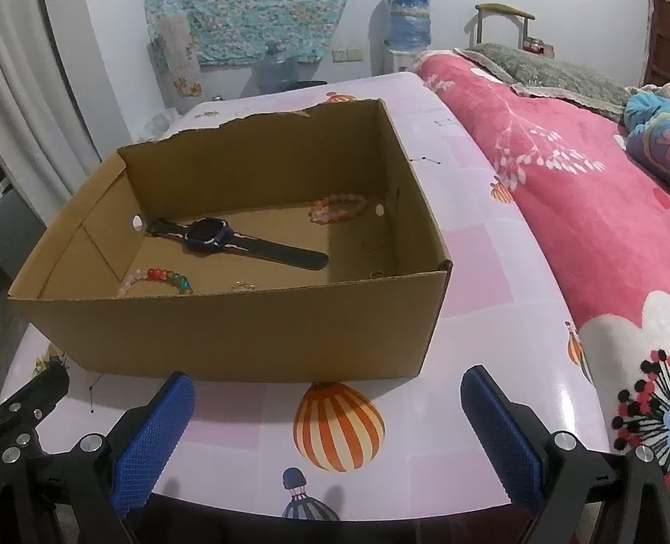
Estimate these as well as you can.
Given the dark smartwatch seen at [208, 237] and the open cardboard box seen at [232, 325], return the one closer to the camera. The open cardboard box.
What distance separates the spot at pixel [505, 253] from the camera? About 266 mm.
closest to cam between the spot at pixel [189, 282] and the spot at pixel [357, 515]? The spot at pixel [357, 515].
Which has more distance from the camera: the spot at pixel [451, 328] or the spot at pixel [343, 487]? The spot at pixel [451, 328].
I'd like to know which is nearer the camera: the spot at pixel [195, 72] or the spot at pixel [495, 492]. The spot at pixel [495, 492].
